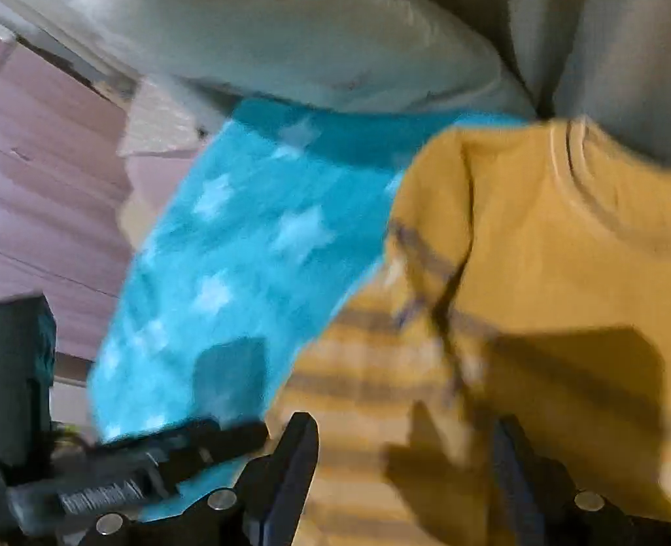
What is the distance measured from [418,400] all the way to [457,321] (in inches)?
1.77

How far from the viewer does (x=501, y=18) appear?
0.190 metres

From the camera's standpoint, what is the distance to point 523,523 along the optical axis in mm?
64

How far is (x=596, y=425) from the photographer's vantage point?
145 mm

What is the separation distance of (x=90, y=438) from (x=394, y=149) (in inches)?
90.70

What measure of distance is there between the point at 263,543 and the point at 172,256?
0.351m

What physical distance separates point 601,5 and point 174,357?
39.7 centimetres

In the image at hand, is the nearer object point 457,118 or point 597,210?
point 597,210

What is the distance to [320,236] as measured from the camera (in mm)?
300

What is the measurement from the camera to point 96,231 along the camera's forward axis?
1489 mm

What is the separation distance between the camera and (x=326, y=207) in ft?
0.994

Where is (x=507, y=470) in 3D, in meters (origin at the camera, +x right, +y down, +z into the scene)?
(0.039, 0.046, 0.080)

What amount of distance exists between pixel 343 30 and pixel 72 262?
1.753m

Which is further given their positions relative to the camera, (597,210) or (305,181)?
(305,181)

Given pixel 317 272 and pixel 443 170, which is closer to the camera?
pixel 443 170

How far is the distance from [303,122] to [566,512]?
0.344 meters

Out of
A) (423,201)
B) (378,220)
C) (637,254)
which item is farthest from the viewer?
(378,220)

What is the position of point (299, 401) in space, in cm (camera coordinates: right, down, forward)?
(-2.2, 7.3, 22.1)

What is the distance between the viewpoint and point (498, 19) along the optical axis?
0.635 ft

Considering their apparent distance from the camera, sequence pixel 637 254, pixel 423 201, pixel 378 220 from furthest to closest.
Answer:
1. pixel 378 220
2. pixel 423 201
3. pixel 637 254

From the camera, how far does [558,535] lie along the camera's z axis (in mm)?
54

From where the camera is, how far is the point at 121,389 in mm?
388

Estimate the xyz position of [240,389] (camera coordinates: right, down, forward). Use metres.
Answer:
(-0.076, 0.089, 0.298)
